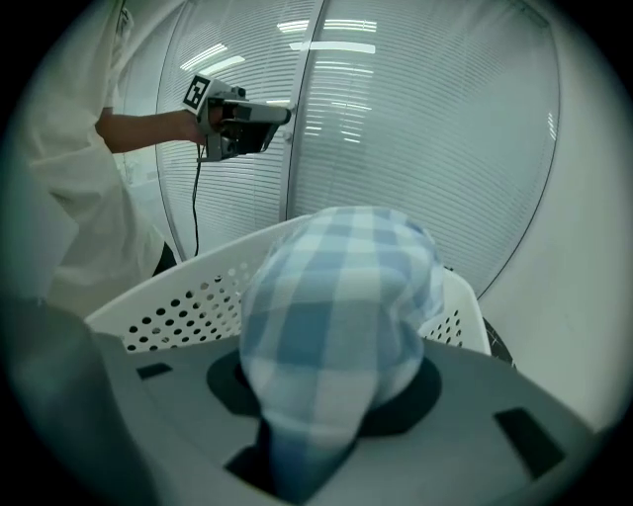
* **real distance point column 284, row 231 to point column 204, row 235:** 95.7 cm
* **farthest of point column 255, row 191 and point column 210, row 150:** Point column 255, row 191
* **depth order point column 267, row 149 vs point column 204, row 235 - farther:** Point column 204, row 235
